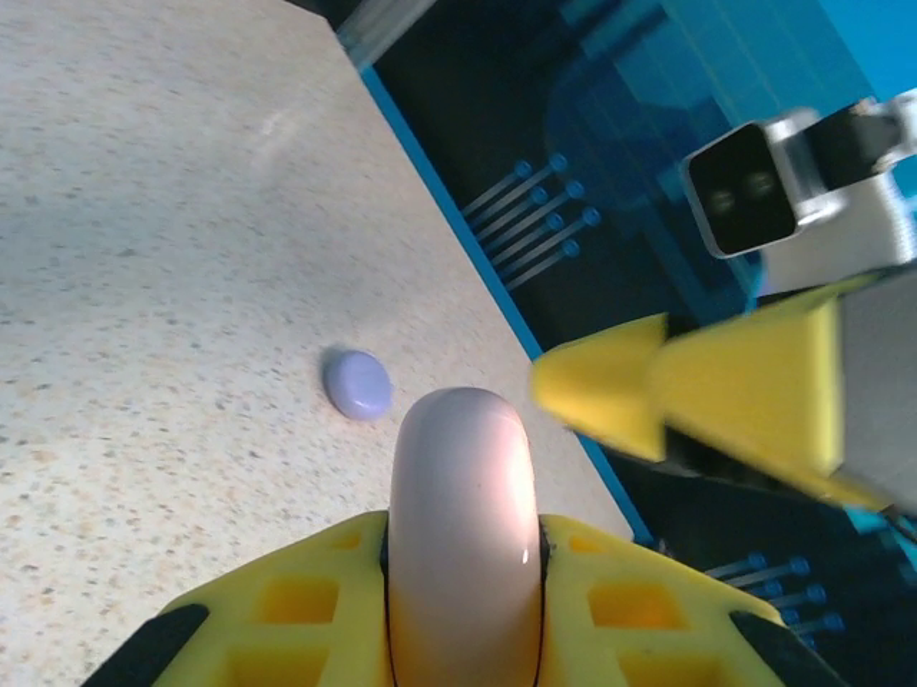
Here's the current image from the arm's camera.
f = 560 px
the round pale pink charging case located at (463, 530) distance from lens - 66 mm
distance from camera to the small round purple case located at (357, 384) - 364 mm
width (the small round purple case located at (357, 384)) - 47 mm
